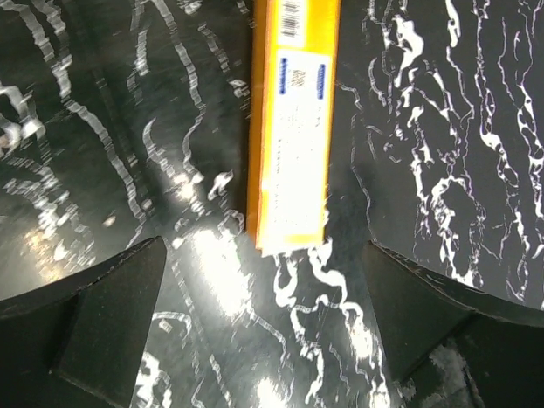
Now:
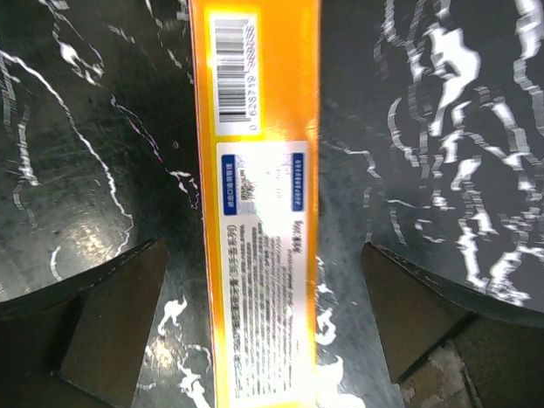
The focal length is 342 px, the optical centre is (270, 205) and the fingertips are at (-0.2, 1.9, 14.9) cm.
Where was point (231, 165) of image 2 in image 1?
[284, 64]
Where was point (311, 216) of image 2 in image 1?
[328, 105]
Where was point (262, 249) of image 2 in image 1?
[297, 121]
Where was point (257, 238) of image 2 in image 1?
[294, 114]
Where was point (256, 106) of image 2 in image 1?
[301, 30]
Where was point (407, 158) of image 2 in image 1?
[379, 99]
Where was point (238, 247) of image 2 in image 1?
[284, 117]
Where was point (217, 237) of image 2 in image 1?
[273, 106]
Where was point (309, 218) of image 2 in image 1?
[326, 106]
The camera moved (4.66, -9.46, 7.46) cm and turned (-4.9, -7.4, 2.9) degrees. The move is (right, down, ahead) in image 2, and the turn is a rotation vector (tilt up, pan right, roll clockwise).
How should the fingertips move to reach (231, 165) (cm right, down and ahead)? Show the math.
Match in image 1: (284, 64)
Lens distortion: small
With the camera's turn undone = (284, 64) rotated by (4.9, 7.4, -2.9) degrees = (322, 25)
Shift in y = 25 - 165 = -140 px
Pixels from centre = 25 - 205 = -180 px
Depth = (focal length * move down - pixels from centre * move ahead) / shift = (342 * (-9.46) - (-180) * 7.46) / (-140) = (-3235.32 - (-1342.8)) / (-140) = -1892.52 / (-140) = 13.5 cm
Right of the camera = (x - centre x) * depth / focal length = (231 - 270) * 13.5 / 342 = -1.5 cm
Down from the camera = (y - centre y) * depth / focal length = (165 - 205) * 13.5 / 342 = -1.6 cm
From the fingertips = (right, down, depth) - fingertips = (-1.5, -1.6, 13.5) - (-0.2, 1.9, 14.9) = (-1.3, -3.5, -1.4) cm
Between the fingers? no
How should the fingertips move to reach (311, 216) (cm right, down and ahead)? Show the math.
Match in image 1: (328, 105)
Lens distortion: small
With the camera's turn undone = (328, 105) rotated by (4.9, 7.4, -2.9) degrees = (371, 64)
Shift in y = 64 - 216 = -152 px
Pixels from centre = 64 - 205 = -141 px
Depth = (focal length * move down - pixels from centre * move ahead) / shift = (342 * (-9.46) - (-141) * 7.46) / (-152) = (-3235.32 - (-1051.86)) / (-152) = -2183.46 / (-152) = 14.4 cm
Right of the camera = (x - centre x) * depth / focal length = (311 - 270) * 14.4 / 342 = 1.7 cm
Down from the camera = (y - centre y) * depth / focal length = (216 - 205) * 14.4 / 342 = 0.5 cm
From the fingertips = (right, down, depth) - fingertips = (1.7, 0.5, 14.4) - (-0.2, 1.9, 14.9) = (1.9, -1.4, -0.5) cm
Between the fingers? maybe
